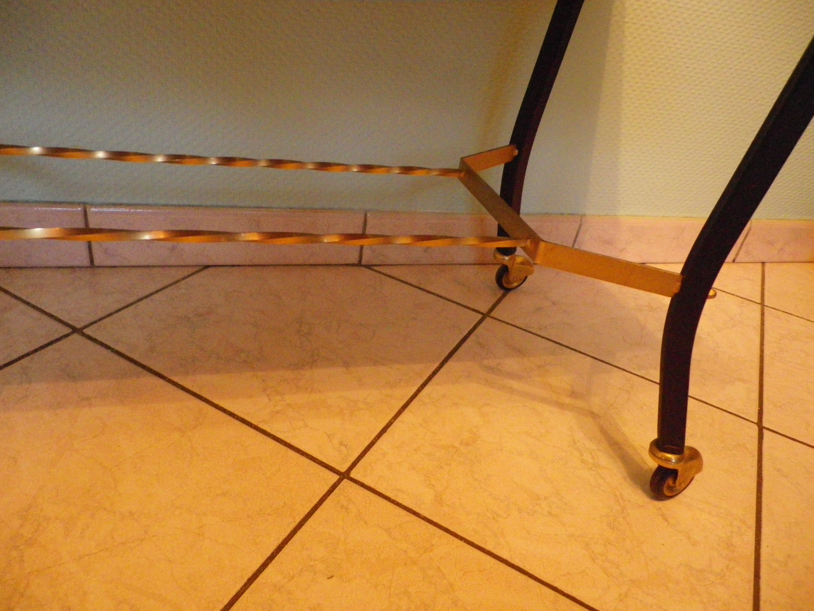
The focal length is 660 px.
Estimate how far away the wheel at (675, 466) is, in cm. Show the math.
Opposite edges: (656, 439), (657, 498)
True size ~ 5.1 cm
Size in pixels = sqrt((657 - 656)**2 + (498 - 439)**2) = 59 px
Distance = focal length * true size / size in pixels = 660 * 5.1 / 59 = 57.1 cm
